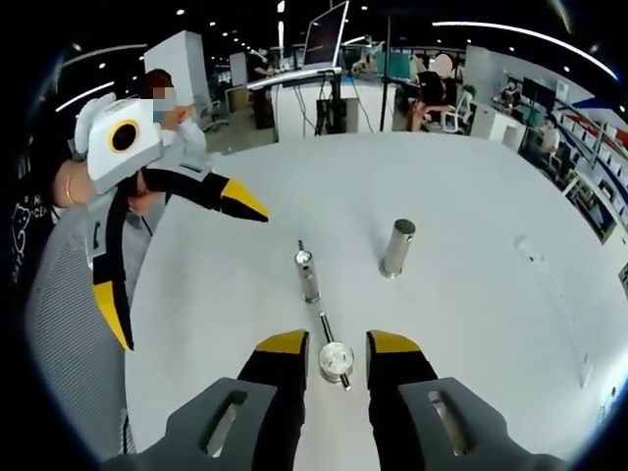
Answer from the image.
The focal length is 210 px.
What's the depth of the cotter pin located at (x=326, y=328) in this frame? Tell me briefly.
Roughly 17.0 cm.
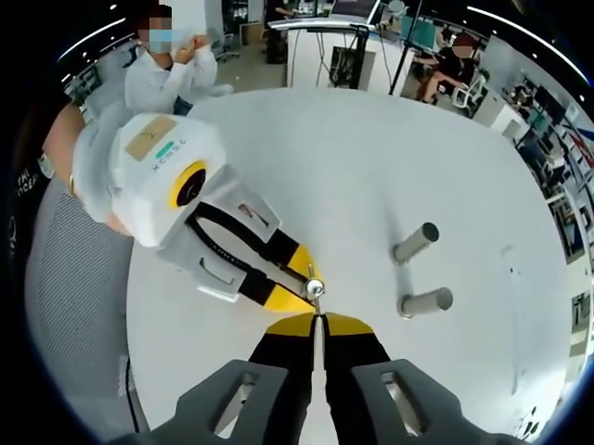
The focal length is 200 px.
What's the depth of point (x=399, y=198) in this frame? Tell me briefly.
Roughly 23.9 cm.
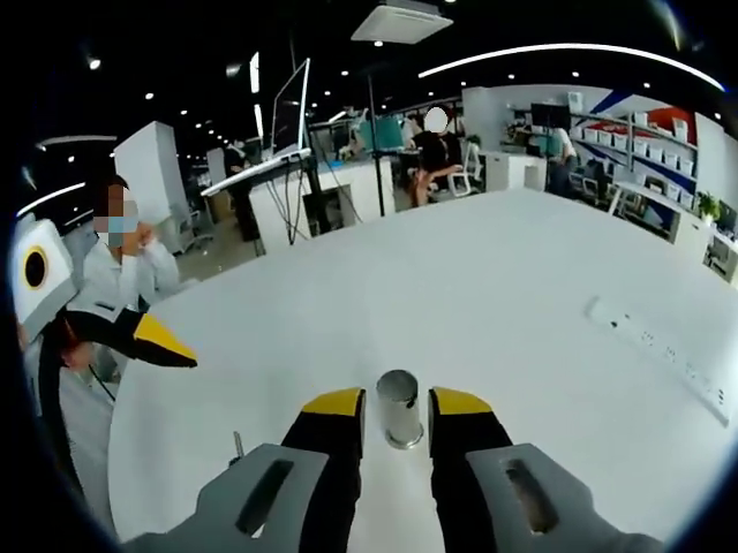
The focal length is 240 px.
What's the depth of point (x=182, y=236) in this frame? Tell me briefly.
Roughly 290.6 cm.
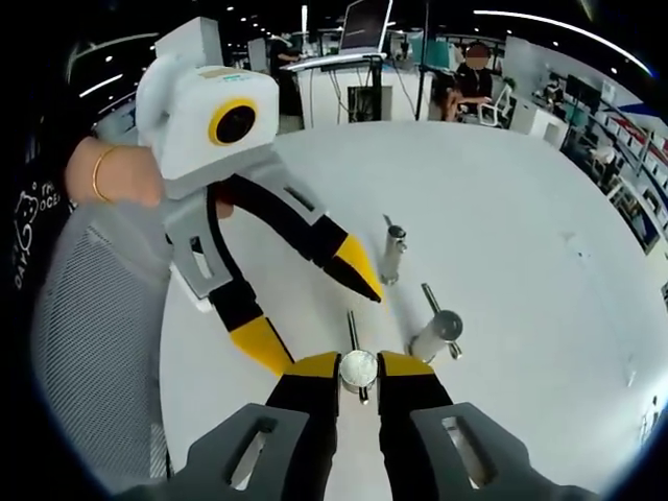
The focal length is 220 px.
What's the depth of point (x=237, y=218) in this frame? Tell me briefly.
Roughly 26.7 cm.
